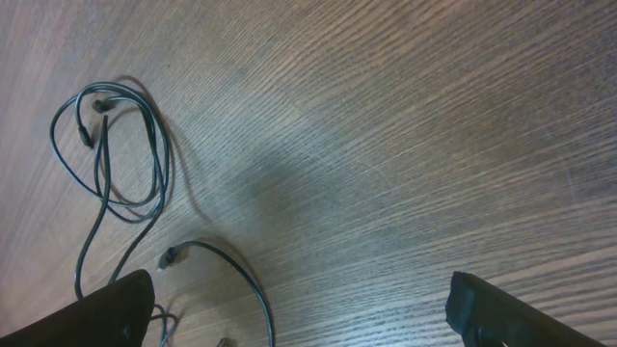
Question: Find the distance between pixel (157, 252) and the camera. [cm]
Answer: 29.3

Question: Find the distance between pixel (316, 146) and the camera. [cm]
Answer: 18.7

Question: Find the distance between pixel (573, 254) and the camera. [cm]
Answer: 13.6

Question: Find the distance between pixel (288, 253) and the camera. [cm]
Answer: 21.5

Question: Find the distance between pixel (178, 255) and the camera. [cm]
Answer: 27.8

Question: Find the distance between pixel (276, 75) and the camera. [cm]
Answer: 19.1

